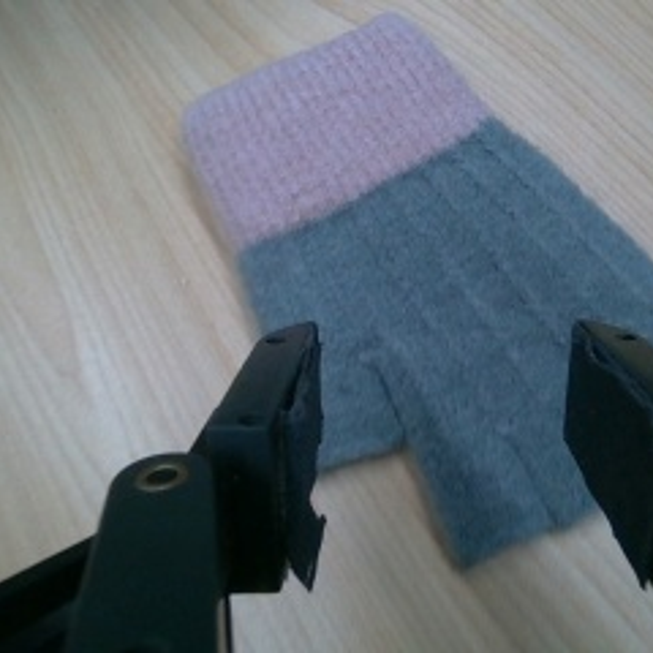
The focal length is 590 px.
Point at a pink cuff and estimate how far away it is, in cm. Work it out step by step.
Location: (346, 112)
Endpoints: (201, 184), (450, 67)
Span in pixels = sqrt((450 - 201)^2 + (184 - 67)^2) = 275 px
Physical span ≈ 8.9 cm
Depth = focal length * physical span / span in pixels = 590 * 8.9 / 275 = 19.1 cm
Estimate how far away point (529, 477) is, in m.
0.149
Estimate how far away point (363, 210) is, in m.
0.177
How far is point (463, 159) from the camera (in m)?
0.182
